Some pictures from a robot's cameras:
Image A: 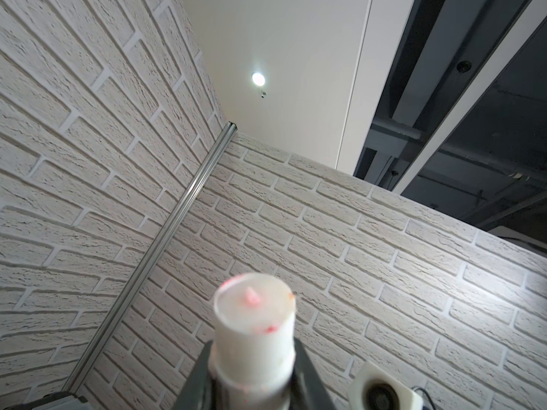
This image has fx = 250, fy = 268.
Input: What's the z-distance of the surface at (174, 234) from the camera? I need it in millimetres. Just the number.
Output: 755
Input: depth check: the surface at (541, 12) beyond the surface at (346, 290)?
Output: yep
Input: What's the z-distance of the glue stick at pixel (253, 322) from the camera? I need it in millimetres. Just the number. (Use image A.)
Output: 63
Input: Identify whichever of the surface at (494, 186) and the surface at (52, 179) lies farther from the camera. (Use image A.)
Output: surface at (494, 186)
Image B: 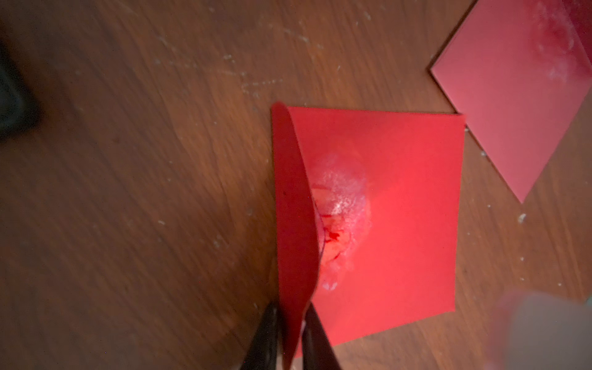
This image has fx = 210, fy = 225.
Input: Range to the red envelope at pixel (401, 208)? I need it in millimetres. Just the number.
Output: 112
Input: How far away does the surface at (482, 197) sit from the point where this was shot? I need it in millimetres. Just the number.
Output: 131
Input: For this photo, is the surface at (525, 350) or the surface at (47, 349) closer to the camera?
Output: surface at (47, 349)
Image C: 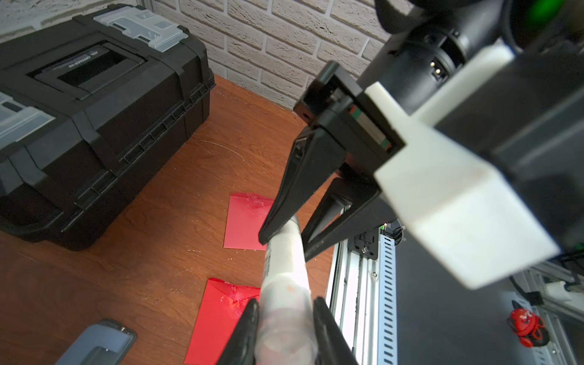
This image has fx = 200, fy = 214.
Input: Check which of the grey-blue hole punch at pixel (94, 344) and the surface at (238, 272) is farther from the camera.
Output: surface at (238, 272)
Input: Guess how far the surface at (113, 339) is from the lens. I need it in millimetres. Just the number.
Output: 268
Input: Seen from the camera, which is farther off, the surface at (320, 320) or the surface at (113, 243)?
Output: surface at (113, 243)
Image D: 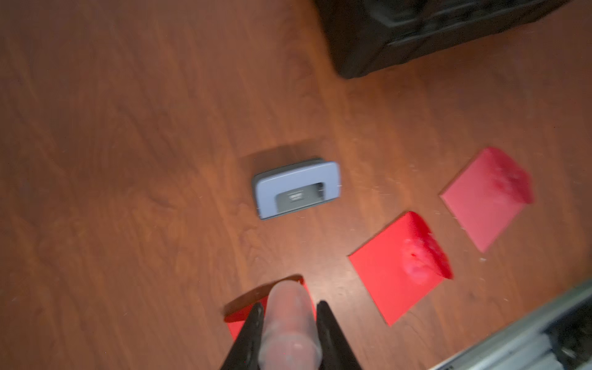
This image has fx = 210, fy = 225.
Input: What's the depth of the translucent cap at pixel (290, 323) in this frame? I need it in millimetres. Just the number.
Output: 77
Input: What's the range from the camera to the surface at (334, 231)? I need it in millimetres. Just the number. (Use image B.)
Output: 101
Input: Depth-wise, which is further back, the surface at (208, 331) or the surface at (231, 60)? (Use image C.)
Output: surface at (231, 60)
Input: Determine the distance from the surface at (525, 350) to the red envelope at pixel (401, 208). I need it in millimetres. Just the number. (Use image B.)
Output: 163
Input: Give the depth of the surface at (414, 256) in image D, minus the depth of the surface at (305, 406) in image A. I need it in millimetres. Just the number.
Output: 248
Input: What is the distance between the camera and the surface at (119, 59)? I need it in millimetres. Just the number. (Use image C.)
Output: 338
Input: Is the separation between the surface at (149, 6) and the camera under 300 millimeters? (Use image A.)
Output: nope
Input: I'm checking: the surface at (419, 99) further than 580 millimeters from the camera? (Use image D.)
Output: nope
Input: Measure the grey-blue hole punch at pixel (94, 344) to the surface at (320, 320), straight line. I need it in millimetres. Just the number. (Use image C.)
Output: 344
